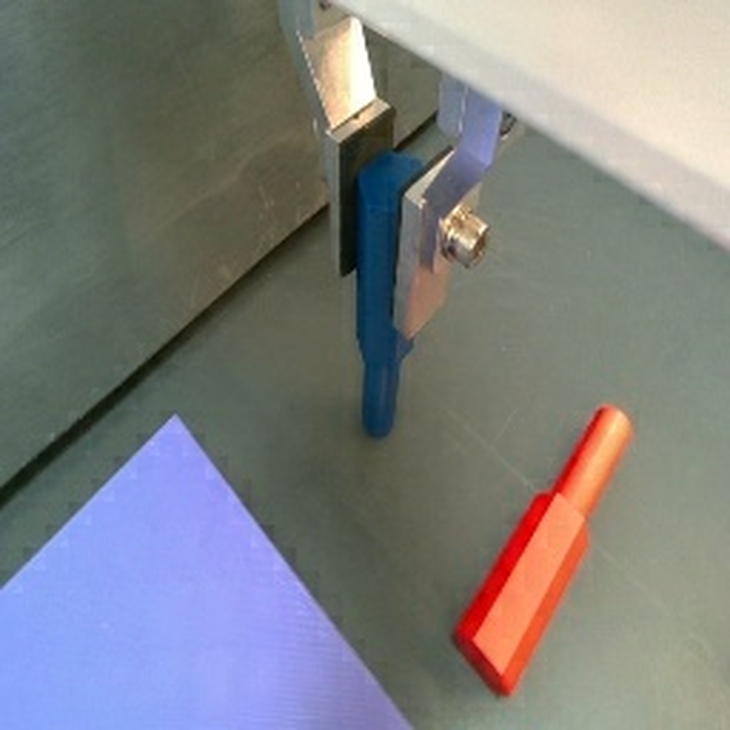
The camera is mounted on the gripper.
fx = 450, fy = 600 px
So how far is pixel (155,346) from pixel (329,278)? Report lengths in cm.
9.5 cm.
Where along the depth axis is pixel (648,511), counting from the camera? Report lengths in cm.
18.5 cm.
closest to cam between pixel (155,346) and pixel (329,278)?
Pixel (155,346).
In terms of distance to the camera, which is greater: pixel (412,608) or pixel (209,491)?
Pixel (412,608).
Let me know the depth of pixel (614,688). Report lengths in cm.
15.7 cm.
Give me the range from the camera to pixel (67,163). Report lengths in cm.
19.8 cm.
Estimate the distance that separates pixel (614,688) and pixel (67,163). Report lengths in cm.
27.3 cm.
